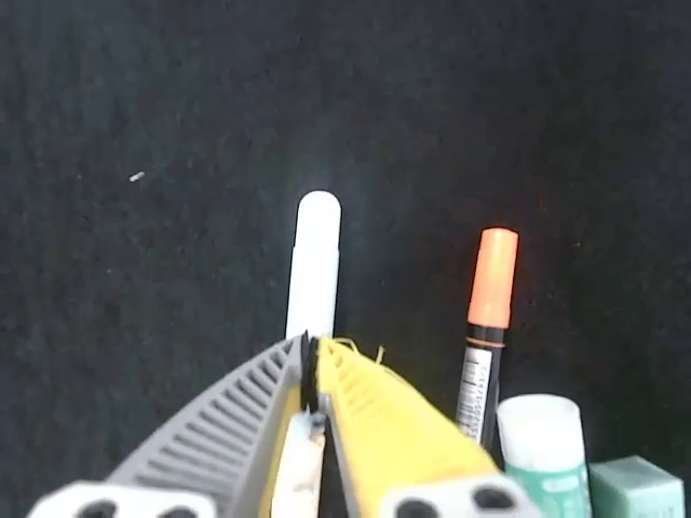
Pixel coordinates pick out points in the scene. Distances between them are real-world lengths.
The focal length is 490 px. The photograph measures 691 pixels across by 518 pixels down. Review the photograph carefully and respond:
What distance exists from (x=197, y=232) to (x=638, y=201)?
0.424 feet

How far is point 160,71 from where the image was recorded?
0.451ft

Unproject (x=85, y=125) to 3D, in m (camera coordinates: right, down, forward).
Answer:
(-0.069, -0.036, 0.137)

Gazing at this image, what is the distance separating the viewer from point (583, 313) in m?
0.144

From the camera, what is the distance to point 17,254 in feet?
0.445

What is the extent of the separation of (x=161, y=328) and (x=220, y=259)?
0.025m

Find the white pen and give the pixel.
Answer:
(314, 263)

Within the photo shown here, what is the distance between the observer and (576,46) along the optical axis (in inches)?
5.71

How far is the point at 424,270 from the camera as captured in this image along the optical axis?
0.143 m

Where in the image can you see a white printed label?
[473, 379]

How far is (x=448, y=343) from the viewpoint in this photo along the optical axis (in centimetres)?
14.3

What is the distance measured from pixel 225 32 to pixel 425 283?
91 mm

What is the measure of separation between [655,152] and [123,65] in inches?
6.13

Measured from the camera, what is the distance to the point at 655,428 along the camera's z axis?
145 millimetres

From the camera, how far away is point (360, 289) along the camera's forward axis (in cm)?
14.2

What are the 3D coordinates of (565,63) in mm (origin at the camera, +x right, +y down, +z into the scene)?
(68, -57, 145)
